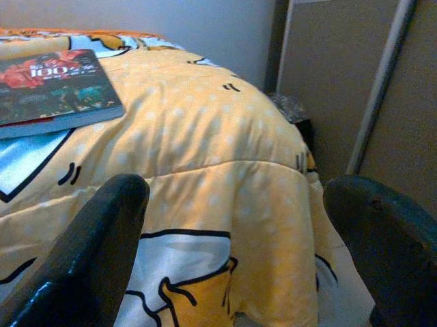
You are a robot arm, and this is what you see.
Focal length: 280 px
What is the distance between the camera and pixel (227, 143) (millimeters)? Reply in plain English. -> The distance from the camera to pixel (227, 143) is 329mm.
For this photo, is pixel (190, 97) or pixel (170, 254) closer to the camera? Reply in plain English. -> Of pixel (190, 97) and pixel (170, 254), nearest the camera position is pixel (170, 254).
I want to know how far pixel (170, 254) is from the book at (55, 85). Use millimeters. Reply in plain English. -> Pixel (170, 254) and the book at (55, 85) sit about 253mm from each other.
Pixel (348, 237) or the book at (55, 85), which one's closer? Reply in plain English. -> Of the two, the book at (55, 85) and pixel (348, 237), the one nearest the camera is pixel (348, 237).
